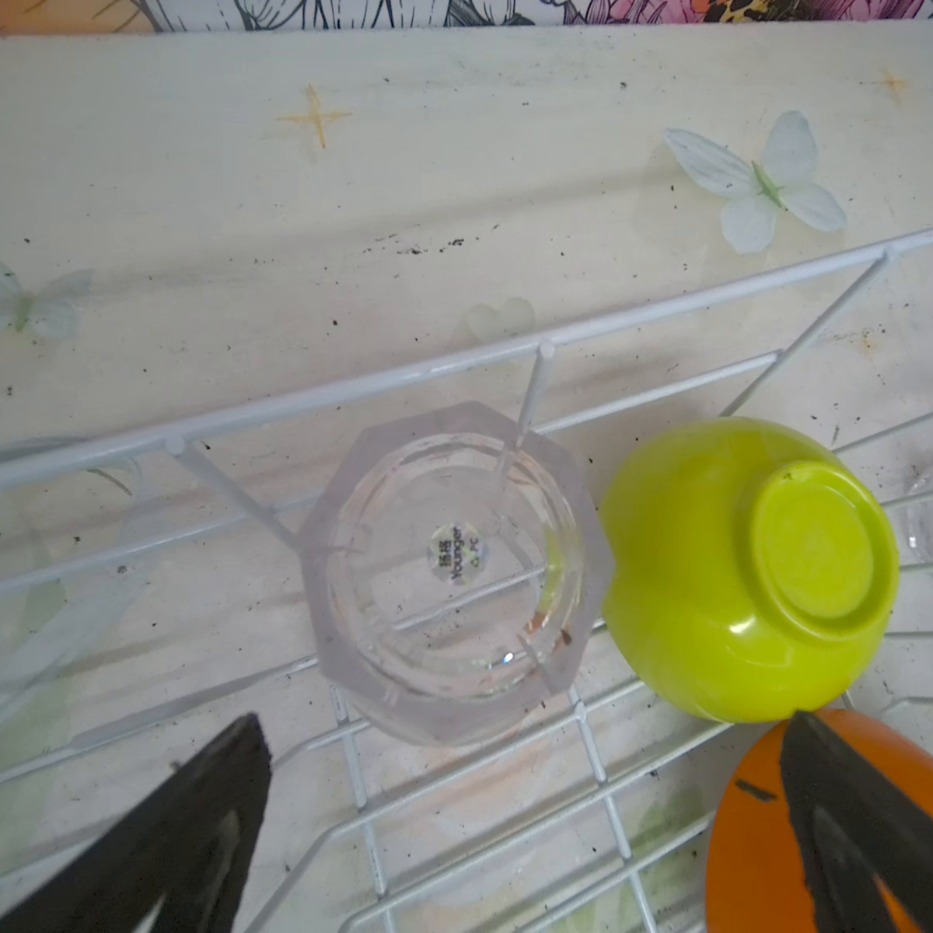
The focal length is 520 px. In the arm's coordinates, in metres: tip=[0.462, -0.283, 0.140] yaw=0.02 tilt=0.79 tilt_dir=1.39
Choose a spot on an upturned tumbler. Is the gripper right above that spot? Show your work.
Upturned tumbler: pixel (454, 574)
Where the gripper would land: (462, 684)
Gap right in the image ≈ -0.012 m
Gap up in the image ≈ 0.030 m
Image right, in the arm's axes = (cos(yaw), sin(yaw)) = (cos(0.02), sin(0.02)) = (1.000, 0.020)
Image up, in the arm's axes = (-sin(yaw), cos(yaw)) = (-0.020, 1.000)
Move = gap right × image right + gap up × image up = -0.012 × (1.000, 0.020) + 0.030 × (-0.020, 1.000) = (-0.013, 0.030) m
Target = tip + move = (0.462, -0.283) + (-0.013, 0.030) = (0.449, -0.253) m
Length of the move = √((-0.013)² + 0.030²) = 0.033 m
Lined up (within 0.02 m)? 0.033 ≥ 0.02, so no
